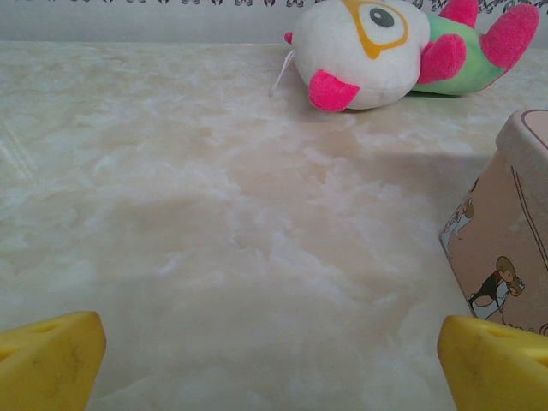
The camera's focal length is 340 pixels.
> Give the distance from the end effector fingertips to the box lid at pixel (x=522, y=140).
5.2 inches
> Which side would I find the plush toy at pixel (x=362, y=53) on relative to my fingers, left or right?
right
> According to the camera on the gripper, do we move up or down to point at the plush toy at pixel (x=362, y=53)?
up
> 10 inches forward along the gripper axis — would that still leave it short of the plush toy at pixel (x=362, y=53)? Yes or no?
no
